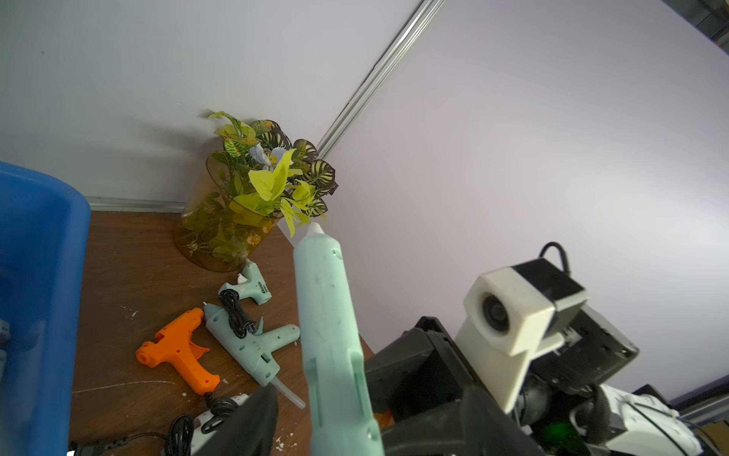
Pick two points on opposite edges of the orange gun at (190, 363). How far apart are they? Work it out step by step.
Physical span ≈ 10.8 cm
Opposite edges: (164, 328), (211, 392)
Apparent span = √((211 − 164)² + (392 − 328)²) = 79 px
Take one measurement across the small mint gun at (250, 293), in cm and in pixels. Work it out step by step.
Physical span ≈ 6.7 cm
Opposite edges: (237, 278), (259, 304)
Apparent span = √((259 − 237)² + (304 − 278)²) = 34 px
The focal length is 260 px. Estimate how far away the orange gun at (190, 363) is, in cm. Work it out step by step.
Depth = focal length × physical span ÷ apparent span = 260 × 10.8 ÷ 79 = 35.5 cm
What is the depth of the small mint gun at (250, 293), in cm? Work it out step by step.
Depth = focal length × physical span ÷ apparent span = 260 × 6.7 ÷ 34 = 51.2 cm
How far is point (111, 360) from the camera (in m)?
0.317
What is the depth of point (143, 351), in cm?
33.3
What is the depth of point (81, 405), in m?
0.277
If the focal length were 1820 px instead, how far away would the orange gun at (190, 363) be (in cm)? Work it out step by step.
Depth = focal length × physical span ÷ apparent span = 1820 × 10.8 ÷ 79 = 248.8 cm
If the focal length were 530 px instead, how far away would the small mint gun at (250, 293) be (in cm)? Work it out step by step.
Depth = focal length × physical span ÷ apparent span = 530 × 6.7 ÷ 34 = 104.4 cm
